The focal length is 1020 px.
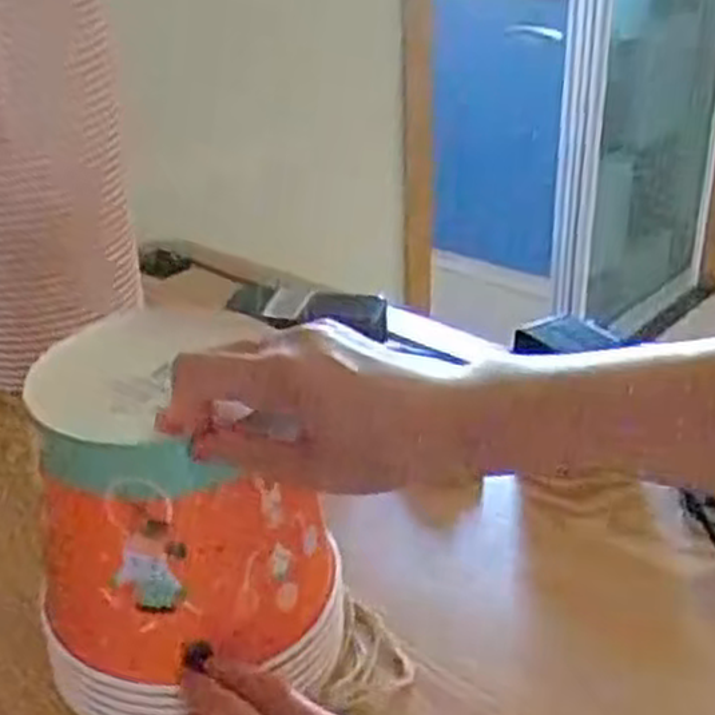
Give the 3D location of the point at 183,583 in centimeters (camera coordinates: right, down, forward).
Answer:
(-8.0, 10.4, 46.1)

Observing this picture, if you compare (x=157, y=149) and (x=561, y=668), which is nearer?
(x=561, y=668)

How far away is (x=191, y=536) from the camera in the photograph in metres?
0.453

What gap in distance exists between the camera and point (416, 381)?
16.38 inches

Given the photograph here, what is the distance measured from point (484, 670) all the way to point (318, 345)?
0.228m

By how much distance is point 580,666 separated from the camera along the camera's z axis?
21.49 inches

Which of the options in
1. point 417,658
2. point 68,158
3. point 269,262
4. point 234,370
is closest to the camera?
point 234,370

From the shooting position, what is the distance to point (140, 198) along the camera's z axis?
1.023 m

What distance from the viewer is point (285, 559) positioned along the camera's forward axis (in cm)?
48.6

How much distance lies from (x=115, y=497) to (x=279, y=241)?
715 millimetres

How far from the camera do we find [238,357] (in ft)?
1.331

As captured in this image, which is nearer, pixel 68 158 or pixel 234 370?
pixel 234 370

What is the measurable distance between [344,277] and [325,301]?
375mm

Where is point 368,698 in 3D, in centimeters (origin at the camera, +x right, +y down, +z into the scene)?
(0.5, 17.5, 51.9)

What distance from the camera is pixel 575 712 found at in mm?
519

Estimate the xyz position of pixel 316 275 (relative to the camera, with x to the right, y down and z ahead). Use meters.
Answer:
(-0.048, -0.093, 1.170)

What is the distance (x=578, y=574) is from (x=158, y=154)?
23.83 inches

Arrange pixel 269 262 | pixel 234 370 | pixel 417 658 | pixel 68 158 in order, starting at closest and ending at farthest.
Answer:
pixel 234 370 < pixel 417 658 < pixel 68 158 < pixel 269 262

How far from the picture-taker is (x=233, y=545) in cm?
46.4

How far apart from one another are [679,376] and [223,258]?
765 millimetres

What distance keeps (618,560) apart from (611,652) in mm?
68

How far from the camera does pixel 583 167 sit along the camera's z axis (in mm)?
1118

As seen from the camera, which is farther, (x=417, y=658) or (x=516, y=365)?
(x=417, y=658)
